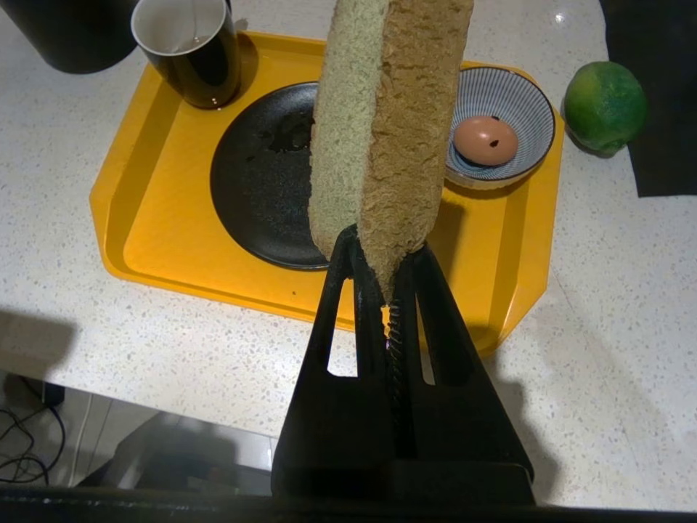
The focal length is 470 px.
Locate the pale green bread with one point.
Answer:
[385,123]

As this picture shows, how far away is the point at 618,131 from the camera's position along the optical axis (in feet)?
1.45

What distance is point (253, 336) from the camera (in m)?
0.43

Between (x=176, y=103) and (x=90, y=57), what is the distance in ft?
0.38

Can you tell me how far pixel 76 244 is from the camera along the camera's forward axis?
0.47 metres

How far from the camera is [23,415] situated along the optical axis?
1277 mm

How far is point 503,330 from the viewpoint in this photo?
1.323 feet

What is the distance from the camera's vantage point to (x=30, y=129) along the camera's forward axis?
520 millimetres

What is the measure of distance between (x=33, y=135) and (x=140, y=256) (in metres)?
0.21

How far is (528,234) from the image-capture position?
41.9cm

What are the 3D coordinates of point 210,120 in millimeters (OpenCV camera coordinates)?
(-152, -156, 508)

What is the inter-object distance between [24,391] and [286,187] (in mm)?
1291

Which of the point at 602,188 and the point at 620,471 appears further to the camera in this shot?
the point at 602,188

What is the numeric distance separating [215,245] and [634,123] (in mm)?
415

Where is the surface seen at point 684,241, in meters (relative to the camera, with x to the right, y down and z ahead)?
(0.313, -0.019, 0.441)

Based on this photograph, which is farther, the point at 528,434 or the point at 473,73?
the point at 473,73

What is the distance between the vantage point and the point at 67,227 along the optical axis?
47.8cm

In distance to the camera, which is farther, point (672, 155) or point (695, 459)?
point (672, 155)
